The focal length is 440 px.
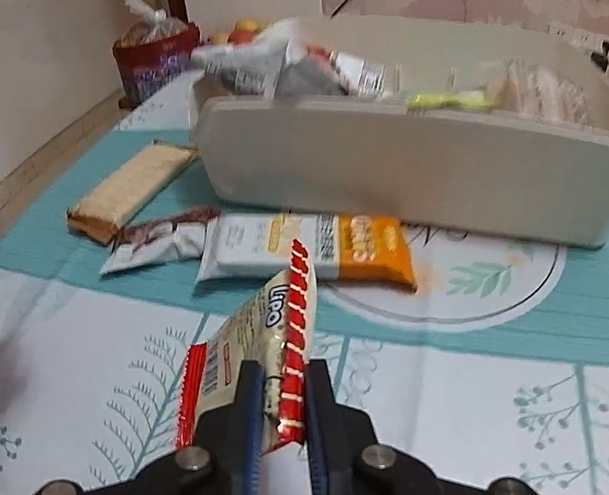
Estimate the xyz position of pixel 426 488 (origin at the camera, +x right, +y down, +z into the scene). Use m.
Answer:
(0.021, 0.041, 0.064)

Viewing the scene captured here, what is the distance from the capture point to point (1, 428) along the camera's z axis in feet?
0.608

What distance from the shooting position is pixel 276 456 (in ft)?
0.571

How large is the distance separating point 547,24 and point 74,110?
7.564 feet

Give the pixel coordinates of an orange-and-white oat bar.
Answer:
(316, 253)

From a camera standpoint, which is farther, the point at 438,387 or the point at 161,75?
the point at 161,75

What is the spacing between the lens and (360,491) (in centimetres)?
6.8

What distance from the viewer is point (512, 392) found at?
187 mm

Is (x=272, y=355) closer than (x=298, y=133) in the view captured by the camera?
Yes

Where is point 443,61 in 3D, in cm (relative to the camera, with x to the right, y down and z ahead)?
(14.9, -19.7, 41.5)

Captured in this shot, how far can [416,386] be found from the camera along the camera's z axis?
0.649 feet

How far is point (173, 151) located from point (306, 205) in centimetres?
15.8

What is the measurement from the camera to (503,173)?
23.5 centimetres

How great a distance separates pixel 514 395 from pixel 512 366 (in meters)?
0.018

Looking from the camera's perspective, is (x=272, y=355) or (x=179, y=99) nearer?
(x=272, y=355)

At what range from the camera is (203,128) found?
0.273 meters

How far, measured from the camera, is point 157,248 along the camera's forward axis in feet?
0.900

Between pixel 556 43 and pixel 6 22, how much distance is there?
2.213 metres
